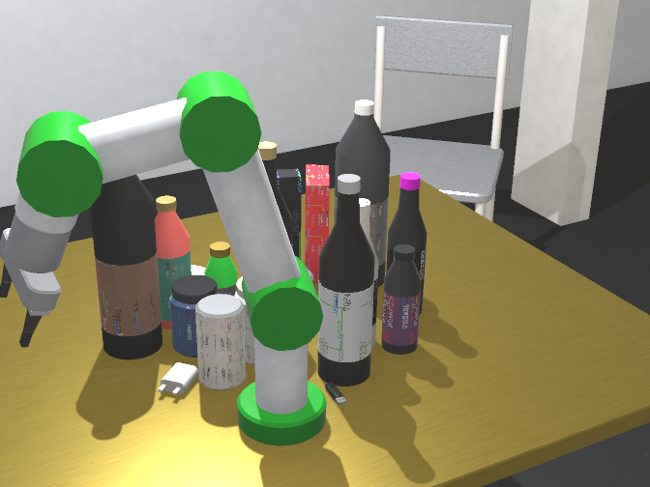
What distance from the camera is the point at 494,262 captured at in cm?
178.3

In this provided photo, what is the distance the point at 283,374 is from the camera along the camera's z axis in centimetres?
127.9

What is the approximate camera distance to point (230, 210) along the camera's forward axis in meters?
1.174

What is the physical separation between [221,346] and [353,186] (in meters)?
0.285

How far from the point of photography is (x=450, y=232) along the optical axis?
6.208 ft

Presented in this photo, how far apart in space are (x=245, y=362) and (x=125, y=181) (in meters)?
0.304

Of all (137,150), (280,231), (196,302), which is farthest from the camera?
(196,302)

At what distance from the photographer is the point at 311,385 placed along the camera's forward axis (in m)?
1.365

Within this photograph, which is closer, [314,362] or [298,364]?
[298,364]

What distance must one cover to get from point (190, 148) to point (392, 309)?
0.484 m

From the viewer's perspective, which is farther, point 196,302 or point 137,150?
point 196,302

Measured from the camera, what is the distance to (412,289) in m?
1.459

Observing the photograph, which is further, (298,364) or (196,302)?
(196,302)

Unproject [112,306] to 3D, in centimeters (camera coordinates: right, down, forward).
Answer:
(-30.3, 9.1, 144.5)

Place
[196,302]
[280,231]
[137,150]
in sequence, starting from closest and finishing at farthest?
[137,150] < [280,231] < [196,302]

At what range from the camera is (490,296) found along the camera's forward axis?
167.0 cm

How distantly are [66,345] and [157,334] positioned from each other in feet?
0.468

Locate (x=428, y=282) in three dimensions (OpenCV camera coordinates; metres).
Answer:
(0.176, 0.066, 1.710)

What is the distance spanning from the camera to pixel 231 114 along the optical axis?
1.103m

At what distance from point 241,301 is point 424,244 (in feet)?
1.060

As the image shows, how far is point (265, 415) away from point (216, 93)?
43.6cm

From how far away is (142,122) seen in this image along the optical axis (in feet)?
3.633

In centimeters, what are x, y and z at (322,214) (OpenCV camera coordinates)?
(-0.4, -4.8, 164.9)
